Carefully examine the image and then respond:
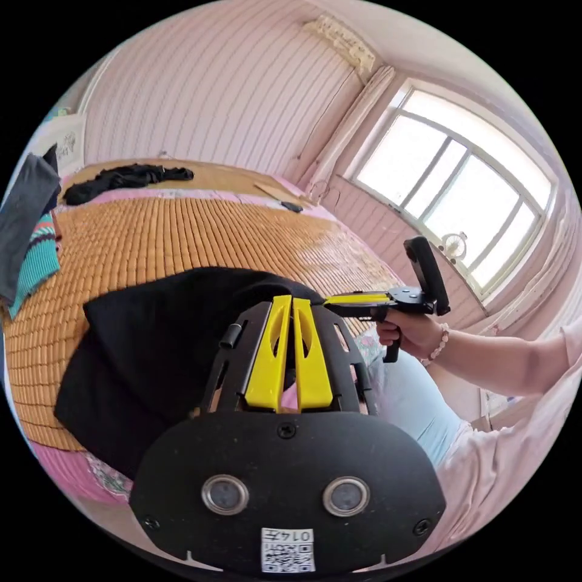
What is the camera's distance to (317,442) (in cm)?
4.2

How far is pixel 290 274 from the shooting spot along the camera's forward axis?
56.9cm

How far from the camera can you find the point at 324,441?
42 mm

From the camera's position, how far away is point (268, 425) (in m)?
0.047

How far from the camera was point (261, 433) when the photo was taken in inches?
1.76

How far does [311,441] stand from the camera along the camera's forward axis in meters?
0.043
